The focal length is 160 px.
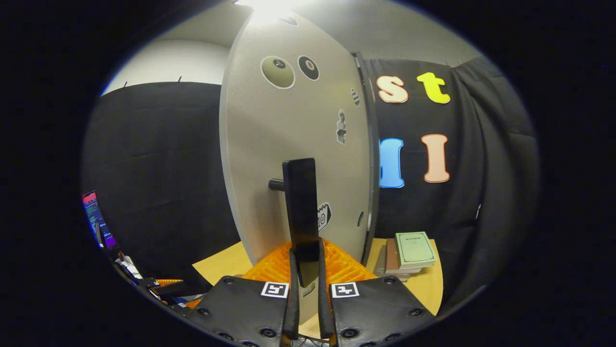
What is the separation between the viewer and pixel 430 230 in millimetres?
676

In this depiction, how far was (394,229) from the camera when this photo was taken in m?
0.784

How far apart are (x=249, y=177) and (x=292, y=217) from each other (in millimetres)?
45

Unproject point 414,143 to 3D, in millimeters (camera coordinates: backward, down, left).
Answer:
(-680, -209, -581)

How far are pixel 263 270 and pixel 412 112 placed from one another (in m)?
0.975

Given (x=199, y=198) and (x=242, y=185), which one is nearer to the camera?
(x=242, y=185)

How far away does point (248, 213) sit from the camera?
0.345 feet

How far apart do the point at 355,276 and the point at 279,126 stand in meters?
0.142

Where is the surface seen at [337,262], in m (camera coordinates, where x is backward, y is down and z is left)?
(-0.094, 0.070, -0.021)

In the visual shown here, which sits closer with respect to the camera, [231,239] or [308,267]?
[308,267]

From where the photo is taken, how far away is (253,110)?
0.341 ft

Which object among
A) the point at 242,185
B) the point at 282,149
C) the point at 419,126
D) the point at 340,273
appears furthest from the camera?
the point at 419,126

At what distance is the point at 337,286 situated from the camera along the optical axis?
62 millimetres

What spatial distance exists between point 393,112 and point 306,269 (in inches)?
35.67

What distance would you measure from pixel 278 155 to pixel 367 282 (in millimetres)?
121

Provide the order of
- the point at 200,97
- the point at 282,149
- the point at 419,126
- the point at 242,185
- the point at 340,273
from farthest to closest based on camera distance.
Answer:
1. the point at 200,97
2. the point at 419,126
3. the point at 282,149
4. the point at 242,185
5. the point at 340,273

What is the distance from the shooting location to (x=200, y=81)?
86.5 cm

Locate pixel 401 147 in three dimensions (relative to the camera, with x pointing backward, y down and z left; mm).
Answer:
(-710, -186, -507)

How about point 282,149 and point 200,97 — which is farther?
point 200,97

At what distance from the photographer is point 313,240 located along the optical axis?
115 millimetres

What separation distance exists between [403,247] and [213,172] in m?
1.245

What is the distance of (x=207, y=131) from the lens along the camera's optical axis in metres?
0.933

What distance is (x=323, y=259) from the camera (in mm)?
99
